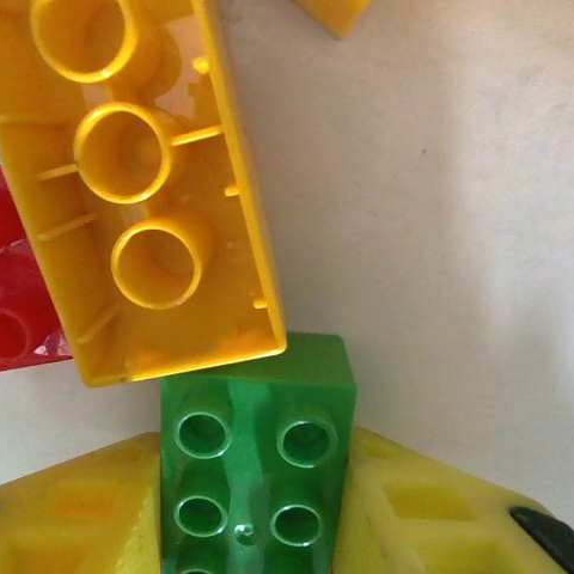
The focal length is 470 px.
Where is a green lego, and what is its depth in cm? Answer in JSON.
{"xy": [255, 431], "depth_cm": 7.5}
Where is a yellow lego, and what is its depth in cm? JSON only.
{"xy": [101, 114], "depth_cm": 6.0}
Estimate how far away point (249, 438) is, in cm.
7.5
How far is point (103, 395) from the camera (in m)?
0.098
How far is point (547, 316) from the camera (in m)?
0.086
